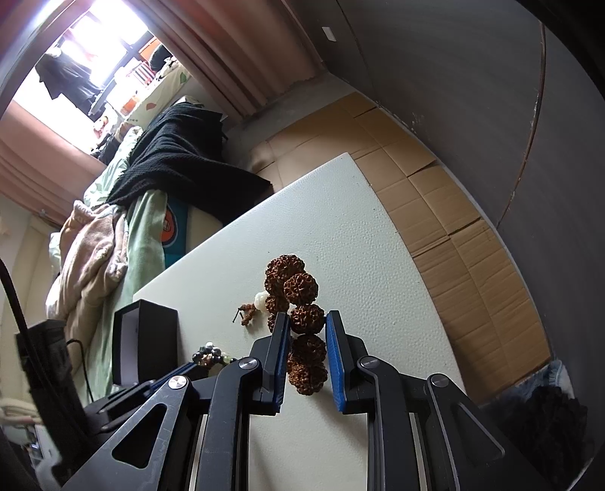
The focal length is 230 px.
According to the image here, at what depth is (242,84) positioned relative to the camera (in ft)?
3.519

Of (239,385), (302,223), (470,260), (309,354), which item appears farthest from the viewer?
(470,260)

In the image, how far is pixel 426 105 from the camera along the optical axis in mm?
511

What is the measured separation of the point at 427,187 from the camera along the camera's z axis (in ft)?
2.101

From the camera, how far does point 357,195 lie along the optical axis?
0.678 feet

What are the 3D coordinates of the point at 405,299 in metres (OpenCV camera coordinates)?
(0.072, 0.028, 0.156)

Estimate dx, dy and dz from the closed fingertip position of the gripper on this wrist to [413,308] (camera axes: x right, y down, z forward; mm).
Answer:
(76, -2, 21)

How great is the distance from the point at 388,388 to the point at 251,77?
1.560m

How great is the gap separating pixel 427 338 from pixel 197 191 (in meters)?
0.757

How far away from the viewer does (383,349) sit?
5.95 inches

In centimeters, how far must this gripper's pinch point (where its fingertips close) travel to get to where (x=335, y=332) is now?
3.3

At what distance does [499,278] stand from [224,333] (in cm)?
63.6

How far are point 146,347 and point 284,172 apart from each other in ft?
2.948

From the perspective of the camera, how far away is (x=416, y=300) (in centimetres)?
15.1

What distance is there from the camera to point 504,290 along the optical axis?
43.7cm

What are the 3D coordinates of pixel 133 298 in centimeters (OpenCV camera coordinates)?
(-33.1, 7.3, 35.4)

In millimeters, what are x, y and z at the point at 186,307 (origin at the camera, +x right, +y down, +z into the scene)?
(-152, 61, 268)

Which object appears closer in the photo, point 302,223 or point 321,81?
point 302,223

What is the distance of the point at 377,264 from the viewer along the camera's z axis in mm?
176

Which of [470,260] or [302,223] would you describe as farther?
[470,260]

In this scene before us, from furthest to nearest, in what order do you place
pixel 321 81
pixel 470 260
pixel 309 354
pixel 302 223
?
pixel 321 81 → pixel 470 260 → pixel 302 223 → pixel 309 354

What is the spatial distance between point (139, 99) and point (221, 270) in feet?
6.431

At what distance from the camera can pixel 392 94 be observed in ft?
2.189

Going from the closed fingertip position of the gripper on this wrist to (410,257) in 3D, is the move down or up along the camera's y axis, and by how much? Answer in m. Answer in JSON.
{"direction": "up", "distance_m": 0.038}

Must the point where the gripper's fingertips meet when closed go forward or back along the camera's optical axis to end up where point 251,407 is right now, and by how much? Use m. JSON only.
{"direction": "back", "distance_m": 0.065}

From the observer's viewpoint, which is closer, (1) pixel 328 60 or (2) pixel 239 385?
(2) pixel 239 385

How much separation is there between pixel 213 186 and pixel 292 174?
34.3 centimetres
